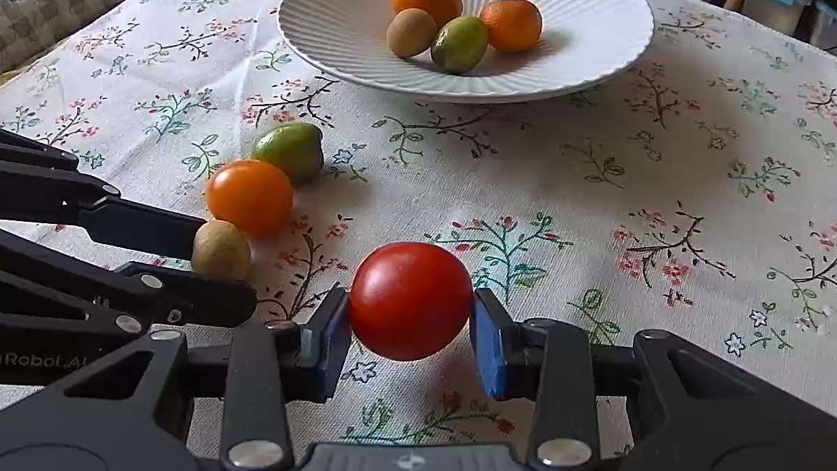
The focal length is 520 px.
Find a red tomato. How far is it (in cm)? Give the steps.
Position in the image: (411, 300)
Edges: (411, 241), (411, 360)
Size in pixels = 360 - 241 = 119 px
True size ~ 3.1 cm
Distance from the camera = focal length * true size / size in pixels = 520 * 3.1 / 119 = 13.5 cm
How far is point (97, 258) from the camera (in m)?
0.201
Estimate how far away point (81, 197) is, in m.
0.162
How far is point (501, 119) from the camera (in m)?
0.256
